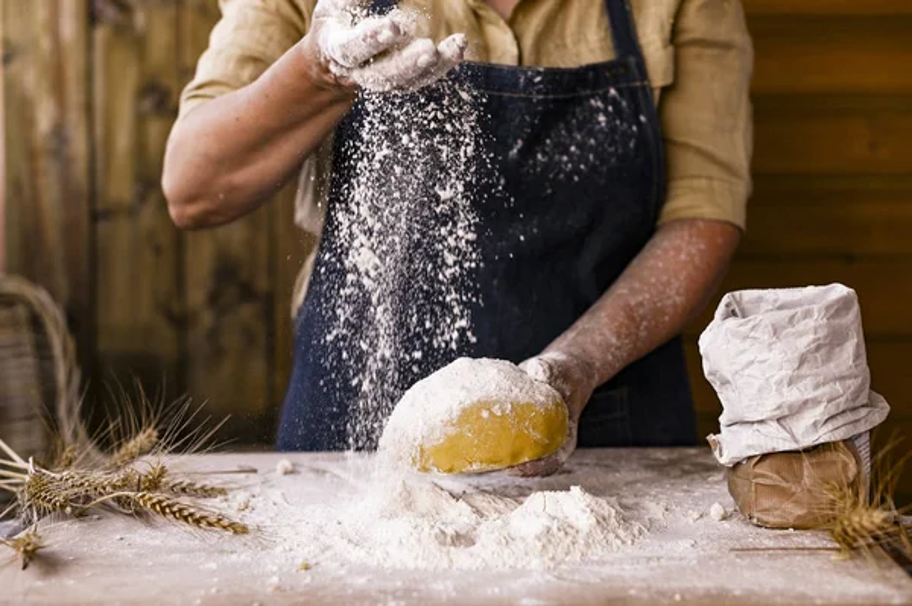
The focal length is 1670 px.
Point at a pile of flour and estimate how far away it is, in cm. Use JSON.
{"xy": [461, 527], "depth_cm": 139.4}
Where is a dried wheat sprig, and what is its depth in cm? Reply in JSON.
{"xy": [177, 511], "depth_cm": 138.7}
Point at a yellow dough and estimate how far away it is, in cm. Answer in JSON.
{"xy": [475, 419], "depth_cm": 142.5}
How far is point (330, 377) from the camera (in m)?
1.823
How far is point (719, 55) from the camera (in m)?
1.903
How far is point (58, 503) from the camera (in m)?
1.428
